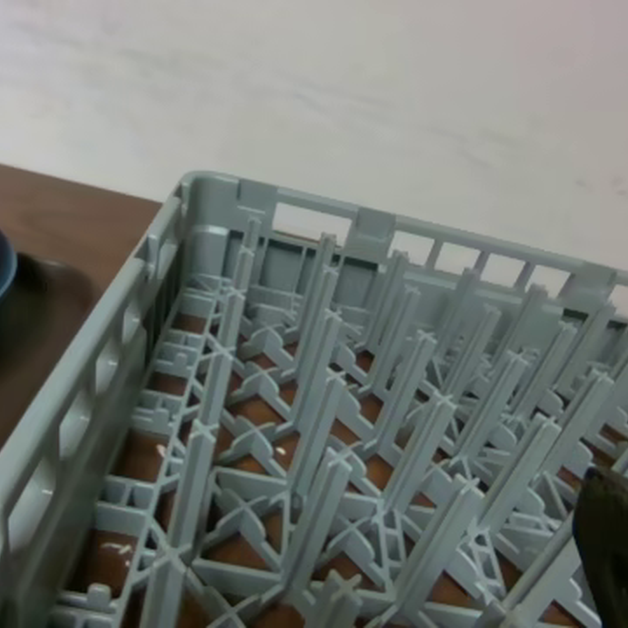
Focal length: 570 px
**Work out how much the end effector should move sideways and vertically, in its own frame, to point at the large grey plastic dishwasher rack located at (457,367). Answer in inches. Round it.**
5 inches right, 5 inches down.

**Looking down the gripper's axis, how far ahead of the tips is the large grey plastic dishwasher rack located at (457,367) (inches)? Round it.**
11 inches.

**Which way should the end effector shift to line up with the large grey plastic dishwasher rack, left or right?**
Right.

